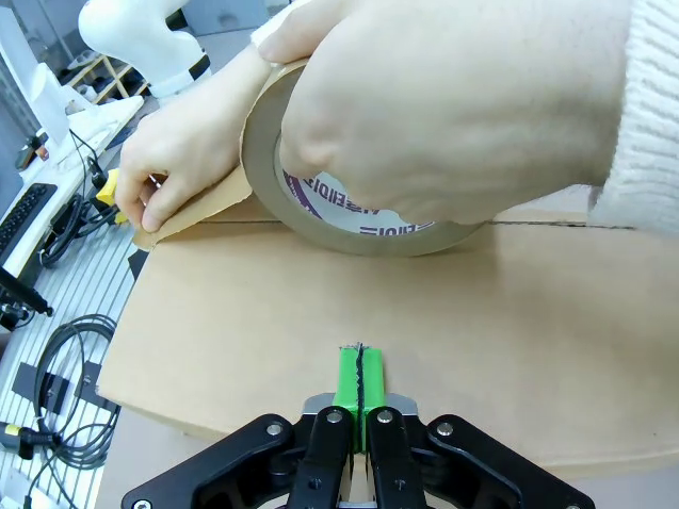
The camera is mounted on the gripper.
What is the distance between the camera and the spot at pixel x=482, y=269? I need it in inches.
7.3
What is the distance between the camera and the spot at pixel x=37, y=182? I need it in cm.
76.0
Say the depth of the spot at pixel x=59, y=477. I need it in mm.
380
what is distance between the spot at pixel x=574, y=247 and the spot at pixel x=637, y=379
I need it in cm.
7.9
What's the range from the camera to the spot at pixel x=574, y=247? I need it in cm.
18.1
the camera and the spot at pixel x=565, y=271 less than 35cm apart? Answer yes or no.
Yes
